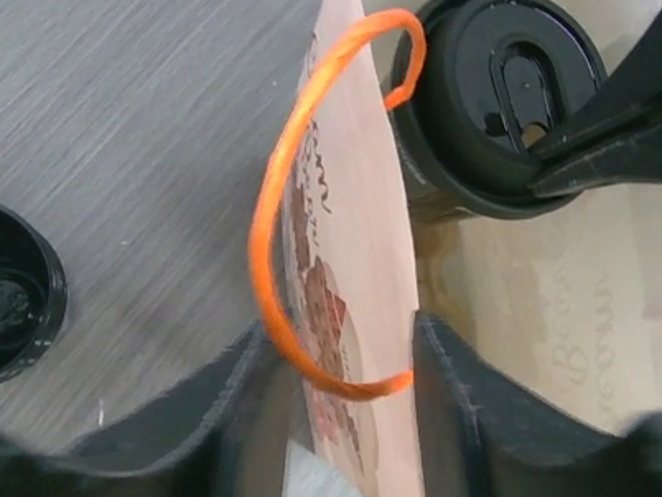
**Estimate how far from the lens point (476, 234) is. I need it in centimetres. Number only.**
39

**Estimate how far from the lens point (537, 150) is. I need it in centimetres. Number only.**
21

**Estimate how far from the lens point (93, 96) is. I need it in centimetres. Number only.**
45

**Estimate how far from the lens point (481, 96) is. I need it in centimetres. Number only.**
21

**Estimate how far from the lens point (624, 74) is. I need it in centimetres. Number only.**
16

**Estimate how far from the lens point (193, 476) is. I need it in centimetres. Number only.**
6

